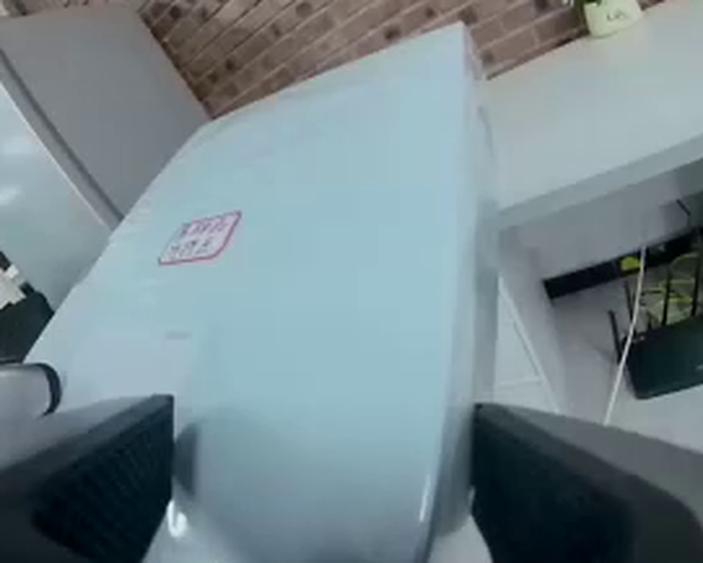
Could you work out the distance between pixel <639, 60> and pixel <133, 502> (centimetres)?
81.4 cm

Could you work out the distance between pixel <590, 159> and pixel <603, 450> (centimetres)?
48.0 cm

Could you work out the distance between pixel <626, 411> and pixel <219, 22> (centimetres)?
145.8 cm

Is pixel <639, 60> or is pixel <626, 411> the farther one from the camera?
Pixel <626, 411>

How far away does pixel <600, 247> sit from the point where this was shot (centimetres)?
102.8 cm

